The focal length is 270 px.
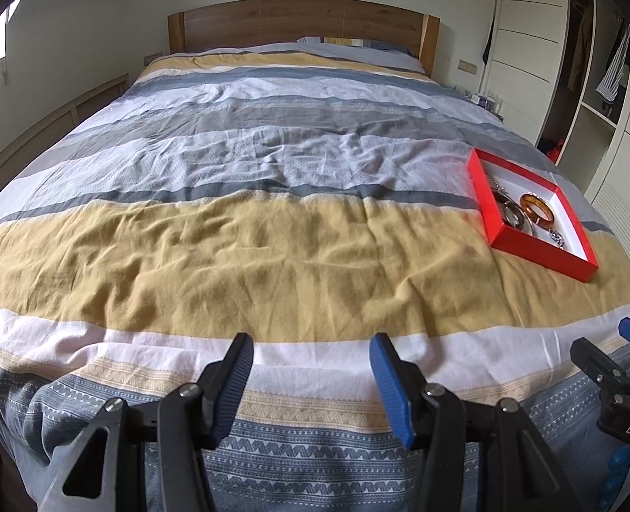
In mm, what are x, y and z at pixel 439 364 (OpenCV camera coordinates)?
(95, 81, 175)

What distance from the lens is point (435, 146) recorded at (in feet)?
1.363

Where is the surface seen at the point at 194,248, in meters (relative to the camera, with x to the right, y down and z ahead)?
(-0.110, -0.008, 0.228)

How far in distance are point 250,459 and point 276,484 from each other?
21 millimetres

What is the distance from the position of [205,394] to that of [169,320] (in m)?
0.135

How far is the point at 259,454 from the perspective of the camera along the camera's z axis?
0.116 metres

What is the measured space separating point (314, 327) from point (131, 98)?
1.225 metres

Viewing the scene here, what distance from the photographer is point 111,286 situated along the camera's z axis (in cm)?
18.9

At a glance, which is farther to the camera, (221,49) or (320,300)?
(221,49)

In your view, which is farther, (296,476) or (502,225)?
(502,225)

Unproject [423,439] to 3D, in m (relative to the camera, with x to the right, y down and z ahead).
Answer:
(0.031, 0.052, 0.058)

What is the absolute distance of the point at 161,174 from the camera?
317 millimetres

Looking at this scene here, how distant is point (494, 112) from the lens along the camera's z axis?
1.406 meters

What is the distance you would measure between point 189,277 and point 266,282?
0.065m

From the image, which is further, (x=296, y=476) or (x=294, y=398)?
(x=294, y=398)

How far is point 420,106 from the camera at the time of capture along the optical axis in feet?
2.082

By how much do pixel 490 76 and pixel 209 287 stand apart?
232.7 centimetres

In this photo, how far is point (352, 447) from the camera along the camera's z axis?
0.408 ft

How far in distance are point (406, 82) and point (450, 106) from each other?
1.198ft

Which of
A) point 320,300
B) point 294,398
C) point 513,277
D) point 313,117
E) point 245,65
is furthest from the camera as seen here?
point 245,65

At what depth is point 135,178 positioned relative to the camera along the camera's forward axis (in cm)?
31.3

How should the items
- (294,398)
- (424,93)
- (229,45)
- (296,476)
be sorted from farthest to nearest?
(229,45), (424,93), (294,398), (296,476)

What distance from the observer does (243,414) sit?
135 millimetres
